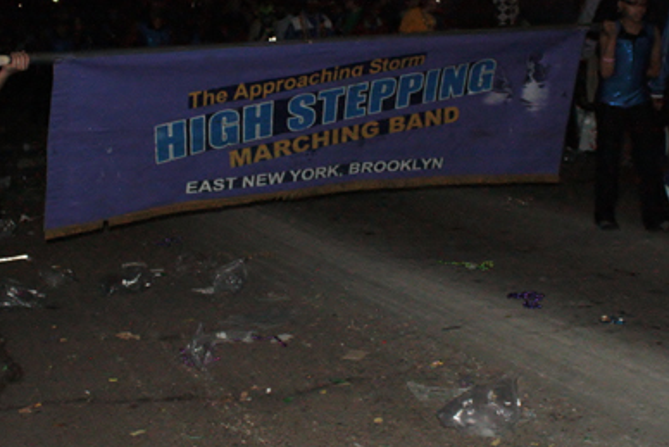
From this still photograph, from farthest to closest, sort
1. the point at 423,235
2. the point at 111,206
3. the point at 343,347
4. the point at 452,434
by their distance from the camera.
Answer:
the point at 423,235, the point at 111,206, the point at 343,347, the point at 452,434

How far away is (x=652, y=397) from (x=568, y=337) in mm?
846

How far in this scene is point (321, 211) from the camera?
8.97 meters

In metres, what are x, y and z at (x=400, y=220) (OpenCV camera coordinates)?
(0.52, -0.03, 8.45)

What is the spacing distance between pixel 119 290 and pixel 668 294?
10.8ft

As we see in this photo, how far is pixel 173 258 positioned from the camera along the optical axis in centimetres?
750

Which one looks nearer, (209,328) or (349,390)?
(349,390)

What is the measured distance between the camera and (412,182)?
7612mm

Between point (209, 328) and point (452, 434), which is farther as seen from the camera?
point (209, 328)

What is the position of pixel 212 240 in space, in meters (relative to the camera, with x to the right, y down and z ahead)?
(-0.90, 0.12, 8.02)

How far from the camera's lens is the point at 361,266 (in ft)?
23.4

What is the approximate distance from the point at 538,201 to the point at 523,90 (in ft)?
5.00

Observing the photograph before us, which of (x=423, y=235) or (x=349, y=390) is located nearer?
(x=349, y=390)

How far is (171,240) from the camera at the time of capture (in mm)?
8016

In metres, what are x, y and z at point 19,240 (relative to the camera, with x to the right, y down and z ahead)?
(-2.43, 0.13, 8.41)

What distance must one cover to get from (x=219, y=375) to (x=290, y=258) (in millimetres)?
2226

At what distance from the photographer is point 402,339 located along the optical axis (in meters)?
5.64

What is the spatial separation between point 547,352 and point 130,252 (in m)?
3.45

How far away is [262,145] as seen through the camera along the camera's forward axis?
6.98 meters

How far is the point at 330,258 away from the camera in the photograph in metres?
7.38

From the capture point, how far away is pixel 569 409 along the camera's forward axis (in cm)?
470

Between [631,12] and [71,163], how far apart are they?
403cm

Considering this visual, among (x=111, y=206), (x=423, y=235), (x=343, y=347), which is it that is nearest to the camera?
(x=343, y=347)
